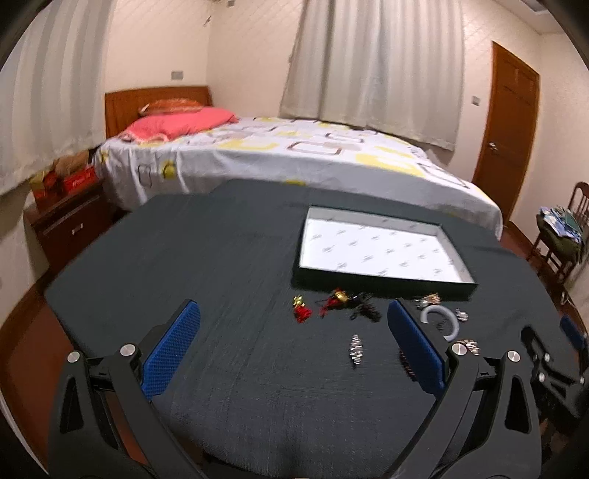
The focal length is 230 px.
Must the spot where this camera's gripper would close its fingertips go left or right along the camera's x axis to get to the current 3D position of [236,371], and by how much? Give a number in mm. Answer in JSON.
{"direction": "left", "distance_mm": 64}

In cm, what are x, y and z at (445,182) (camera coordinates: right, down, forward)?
(54.0, -19.8, 66.6)

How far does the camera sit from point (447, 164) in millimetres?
1800

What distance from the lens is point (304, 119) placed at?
1.909 meters

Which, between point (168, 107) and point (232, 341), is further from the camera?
point (168, 107)

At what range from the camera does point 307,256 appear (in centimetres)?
39.1

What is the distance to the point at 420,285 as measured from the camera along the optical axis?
0.310m

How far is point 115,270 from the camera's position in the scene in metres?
0.311

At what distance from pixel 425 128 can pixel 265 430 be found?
7.309 feet

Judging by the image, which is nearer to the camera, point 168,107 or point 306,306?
point 306,306

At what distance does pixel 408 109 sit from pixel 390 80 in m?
0.309

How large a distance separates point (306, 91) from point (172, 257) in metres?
1.947

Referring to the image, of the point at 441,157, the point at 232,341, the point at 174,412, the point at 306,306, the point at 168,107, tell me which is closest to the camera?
the point at 174,412

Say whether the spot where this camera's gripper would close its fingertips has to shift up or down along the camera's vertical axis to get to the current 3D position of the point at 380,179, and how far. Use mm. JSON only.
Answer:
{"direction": "up", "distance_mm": 228}

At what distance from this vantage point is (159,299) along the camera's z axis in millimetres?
281

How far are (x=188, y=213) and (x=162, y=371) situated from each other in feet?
1.573

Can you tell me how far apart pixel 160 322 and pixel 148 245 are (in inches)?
7.71

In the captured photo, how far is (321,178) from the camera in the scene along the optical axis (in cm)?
73.4

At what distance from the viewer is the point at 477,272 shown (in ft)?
1.235

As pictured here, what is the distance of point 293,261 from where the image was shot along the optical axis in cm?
37.8

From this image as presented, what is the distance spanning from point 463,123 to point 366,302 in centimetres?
229.5

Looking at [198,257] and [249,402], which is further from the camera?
[198,257]

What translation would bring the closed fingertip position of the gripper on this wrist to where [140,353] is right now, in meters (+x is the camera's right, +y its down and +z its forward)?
(-0.057, 0.008, -0.068)

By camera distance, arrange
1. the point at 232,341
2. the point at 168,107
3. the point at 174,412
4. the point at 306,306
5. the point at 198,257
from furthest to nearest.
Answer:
the point at 168,107, the point at 198,257, the point at 306,306, the point at 232,341, the point at 174,412

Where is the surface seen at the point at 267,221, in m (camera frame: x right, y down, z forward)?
(-0.059, -0.035, 0.479)

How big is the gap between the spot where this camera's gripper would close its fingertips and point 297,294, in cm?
19.5

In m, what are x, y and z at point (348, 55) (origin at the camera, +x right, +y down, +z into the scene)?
(0.467, -1.576, 1.452)
